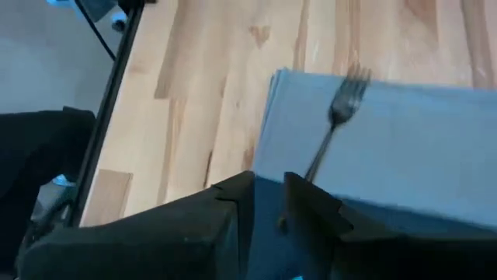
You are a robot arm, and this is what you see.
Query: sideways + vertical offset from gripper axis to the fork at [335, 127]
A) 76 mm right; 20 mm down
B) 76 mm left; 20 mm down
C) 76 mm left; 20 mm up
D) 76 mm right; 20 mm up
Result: A
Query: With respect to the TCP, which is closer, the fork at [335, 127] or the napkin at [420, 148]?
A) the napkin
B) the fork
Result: B
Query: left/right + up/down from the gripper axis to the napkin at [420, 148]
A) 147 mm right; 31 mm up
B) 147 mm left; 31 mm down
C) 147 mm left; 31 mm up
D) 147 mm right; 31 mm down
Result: D
